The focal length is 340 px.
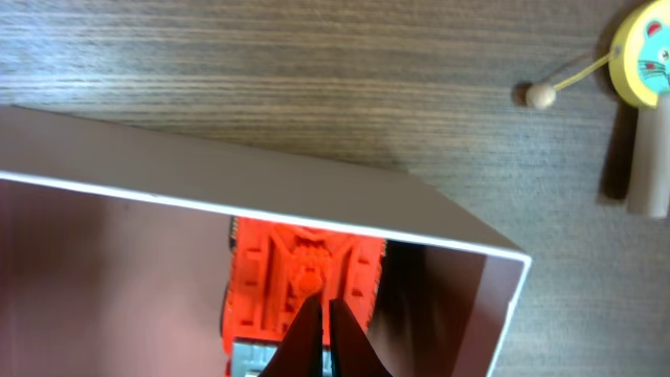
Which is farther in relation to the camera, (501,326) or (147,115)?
(147,115)

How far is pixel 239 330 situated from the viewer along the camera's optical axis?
107 mm

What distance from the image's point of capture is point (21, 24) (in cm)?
14.2

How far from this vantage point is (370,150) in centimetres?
16.7

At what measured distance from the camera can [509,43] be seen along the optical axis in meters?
0.16

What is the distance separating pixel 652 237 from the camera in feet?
0.62

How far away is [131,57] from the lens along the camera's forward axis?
148 millimetres

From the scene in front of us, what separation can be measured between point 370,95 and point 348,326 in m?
0.11

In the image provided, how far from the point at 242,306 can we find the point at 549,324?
188 mm

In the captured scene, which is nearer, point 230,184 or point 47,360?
point 230,184

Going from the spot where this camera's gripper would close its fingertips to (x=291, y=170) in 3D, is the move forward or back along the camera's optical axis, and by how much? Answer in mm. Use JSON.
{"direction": "forward", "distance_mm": 27}

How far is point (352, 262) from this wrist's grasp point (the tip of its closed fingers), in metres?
0.02

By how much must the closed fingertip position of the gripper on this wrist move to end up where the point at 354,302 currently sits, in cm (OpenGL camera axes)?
(0.7, -0.2, -1.3)

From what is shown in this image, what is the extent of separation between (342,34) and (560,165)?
0.13 m

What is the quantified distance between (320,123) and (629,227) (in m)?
0.18

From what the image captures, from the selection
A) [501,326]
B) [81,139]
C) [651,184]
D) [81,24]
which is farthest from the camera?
[651,184]

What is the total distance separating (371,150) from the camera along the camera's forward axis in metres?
0.17

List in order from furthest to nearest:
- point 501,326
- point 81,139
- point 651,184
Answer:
point 651,184 → point 81,139 → point 501,326

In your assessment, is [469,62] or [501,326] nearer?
[501,326]

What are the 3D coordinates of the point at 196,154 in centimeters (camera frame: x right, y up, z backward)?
(-4.7, 1.1, -11.7)

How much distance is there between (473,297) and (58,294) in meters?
0.20

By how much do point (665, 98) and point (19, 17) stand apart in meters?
0.29

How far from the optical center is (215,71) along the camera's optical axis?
15.2 cm

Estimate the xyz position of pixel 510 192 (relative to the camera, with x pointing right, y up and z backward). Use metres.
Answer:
(0.093, -0.003, -0.177)

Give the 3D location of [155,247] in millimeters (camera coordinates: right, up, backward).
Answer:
(-88, -30, -169)

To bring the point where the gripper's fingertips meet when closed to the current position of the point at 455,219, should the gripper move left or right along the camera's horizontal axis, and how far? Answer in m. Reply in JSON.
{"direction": "right", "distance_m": 0.036}

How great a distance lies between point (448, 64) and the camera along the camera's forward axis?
0.16 meters
